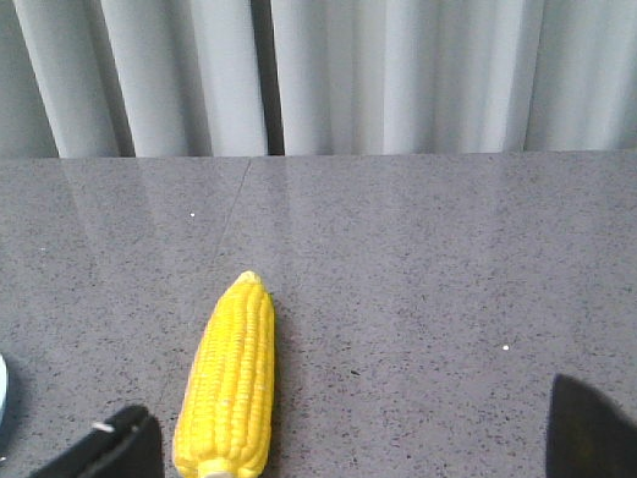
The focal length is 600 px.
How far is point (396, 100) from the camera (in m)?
0.657
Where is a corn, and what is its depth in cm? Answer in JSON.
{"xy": [224, 430], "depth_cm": 30.0}
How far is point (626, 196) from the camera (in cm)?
59.1
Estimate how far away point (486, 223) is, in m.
0.557
